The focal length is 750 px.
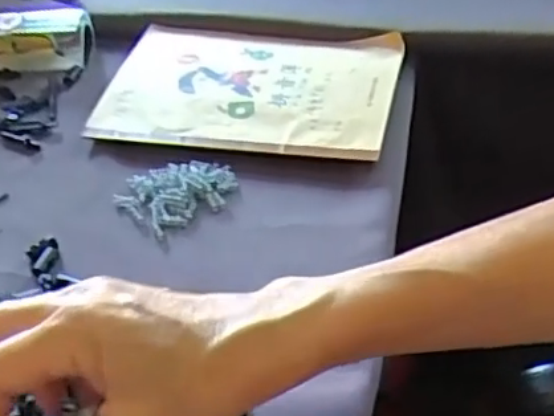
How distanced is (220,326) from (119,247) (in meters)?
0.197

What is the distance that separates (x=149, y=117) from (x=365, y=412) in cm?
27.2

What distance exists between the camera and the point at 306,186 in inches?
19.27

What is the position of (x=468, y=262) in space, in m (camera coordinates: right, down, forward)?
(0.078, 0.023, 0.302)

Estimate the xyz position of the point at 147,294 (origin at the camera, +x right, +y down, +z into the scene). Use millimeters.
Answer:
(-50, 34, 293)

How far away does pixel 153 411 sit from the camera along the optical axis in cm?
27.6

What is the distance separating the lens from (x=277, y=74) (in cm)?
56.4

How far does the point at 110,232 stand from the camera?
0.471m

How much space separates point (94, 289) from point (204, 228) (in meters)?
0.176

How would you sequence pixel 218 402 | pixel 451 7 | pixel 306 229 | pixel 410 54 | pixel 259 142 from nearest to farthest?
1. pixel 218 402
2. pixel 306 229
3. pixel 259 142
4. pixel 410 54
5. pixel 451 7

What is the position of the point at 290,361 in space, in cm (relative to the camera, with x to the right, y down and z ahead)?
(0.5, 5.9, 28.6)

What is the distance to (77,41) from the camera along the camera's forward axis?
0.621 metres

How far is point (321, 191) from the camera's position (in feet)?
1.592

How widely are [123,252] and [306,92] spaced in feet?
0.588

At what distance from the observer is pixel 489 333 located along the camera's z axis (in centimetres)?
32.2

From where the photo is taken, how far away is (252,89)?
1.817 ft

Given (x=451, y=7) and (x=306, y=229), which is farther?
(x=451, y=7)

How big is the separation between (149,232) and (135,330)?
0.200 metres

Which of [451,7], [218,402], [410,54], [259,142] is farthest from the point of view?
[451,7]

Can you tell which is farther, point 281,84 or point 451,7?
point 451,7

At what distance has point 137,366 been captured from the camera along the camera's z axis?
0.889 ft

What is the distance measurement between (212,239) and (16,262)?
0.391 feet

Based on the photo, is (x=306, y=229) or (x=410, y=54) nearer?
(x=306, y=229)
